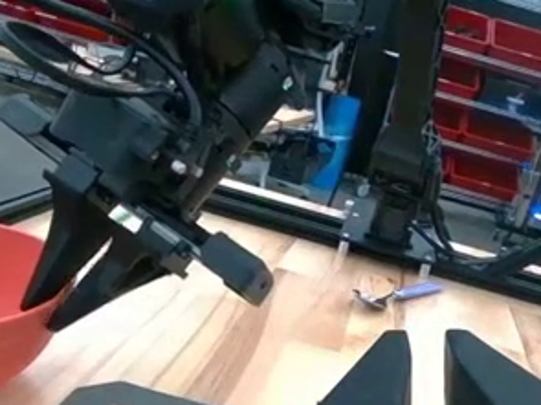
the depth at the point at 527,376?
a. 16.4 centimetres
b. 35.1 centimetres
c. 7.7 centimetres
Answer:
c.
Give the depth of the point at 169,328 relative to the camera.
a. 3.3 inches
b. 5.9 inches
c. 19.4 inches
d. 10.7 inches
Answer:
c.
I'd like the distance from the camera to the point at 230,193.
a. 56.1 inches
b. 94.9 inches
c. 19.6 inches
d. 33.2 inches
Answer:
d.
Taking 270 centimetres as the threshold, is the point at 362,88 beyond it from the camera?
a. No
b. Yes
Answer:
b.
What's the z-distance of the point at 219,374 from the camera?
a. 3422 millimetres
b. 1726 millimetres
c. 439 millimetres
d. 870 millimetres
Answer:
c.
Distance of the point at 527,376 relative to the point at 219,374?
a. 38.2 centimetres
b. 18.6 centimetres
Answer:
a.
